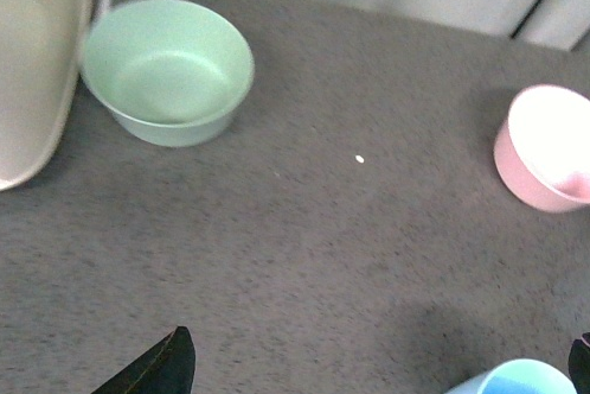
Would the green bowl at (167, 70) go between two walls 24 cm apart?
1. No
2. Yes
2
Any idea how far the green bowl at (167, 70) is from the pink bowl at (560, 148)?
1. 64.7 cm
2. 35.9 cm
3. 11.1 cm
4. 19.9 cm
2
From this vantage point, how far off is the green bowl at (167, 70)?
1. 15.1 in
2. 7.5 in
1
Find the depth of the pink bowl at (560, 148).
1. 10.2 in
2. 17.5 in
2
